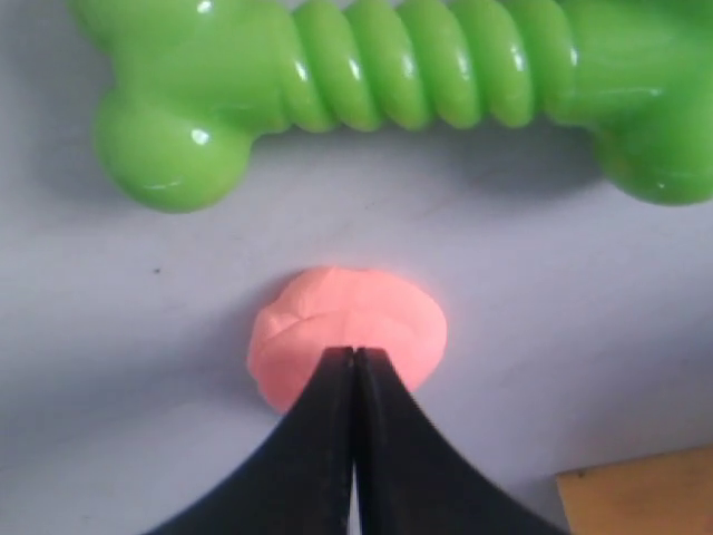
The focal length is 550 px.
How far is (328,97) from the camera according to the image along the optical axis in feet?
0.33

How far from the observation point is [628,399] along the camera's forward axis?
15.4 cm

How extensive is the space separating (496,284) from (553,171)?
3.2 cm

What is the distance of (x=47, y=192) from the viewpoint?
0.448 ft

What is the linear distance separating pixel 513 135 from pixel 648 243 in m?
0.04

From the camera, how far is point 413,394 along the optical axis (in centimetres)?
15.7

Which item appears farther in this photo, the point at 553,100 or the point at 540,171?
the point at 540,171

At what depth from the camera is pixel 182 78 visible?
0.10 meters

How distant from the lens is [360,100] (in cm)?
10.2

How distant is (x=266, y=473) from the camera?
0.231 feet

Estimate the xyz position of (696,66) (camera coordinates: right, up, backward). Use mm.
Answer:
(58, 30, -94)

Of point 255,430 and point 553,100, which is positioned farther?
point 255,430

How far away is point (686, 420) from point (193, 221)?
0.15 metres

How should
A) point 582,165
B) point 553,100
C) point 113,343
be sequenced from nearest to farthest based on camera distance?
point 553,100
point 582,165
point 113,343

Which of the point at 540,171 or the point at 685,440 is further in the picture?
the point at 685,440

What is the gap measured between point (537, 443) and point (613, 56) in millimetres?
113

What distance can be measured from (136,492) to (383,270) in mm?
112

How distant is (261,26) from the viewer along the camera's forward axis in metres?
0.10

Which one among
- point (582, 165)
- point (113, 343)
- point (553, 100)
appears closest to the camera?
point (553, 100)

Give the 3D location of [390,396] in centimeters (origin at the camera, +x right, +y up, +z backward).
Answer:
(0.6, -2.6, -9.3)

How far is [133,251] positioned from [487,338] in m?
0.10

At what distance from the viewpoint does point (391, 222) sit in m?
0.14

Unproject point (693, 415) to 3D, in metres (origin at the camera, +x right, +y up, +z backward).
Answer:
(0.095, -0.048, -0.156)
